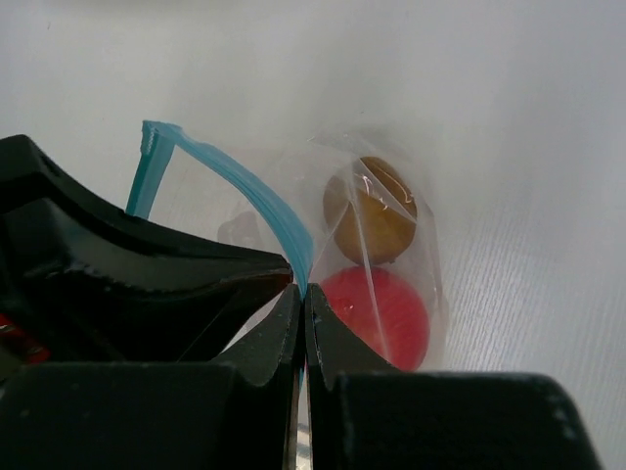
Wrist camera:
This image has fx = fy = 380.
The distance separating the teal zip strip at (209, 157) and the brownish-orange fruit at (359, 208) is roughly 13 cm.
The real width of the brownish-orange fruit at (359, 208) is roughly 7 cm.
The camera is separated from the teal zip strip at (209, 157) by 32 cm.
